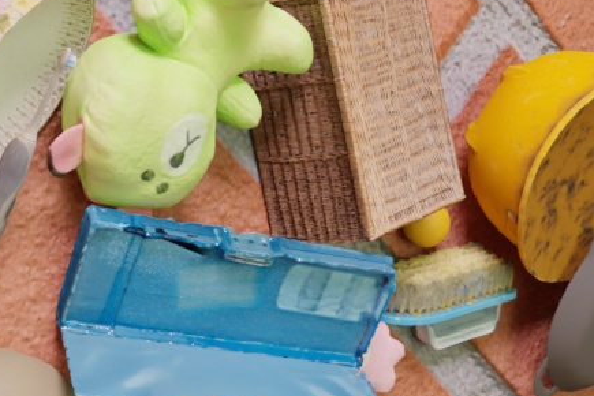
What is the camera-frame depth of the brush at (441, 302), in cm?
104.4
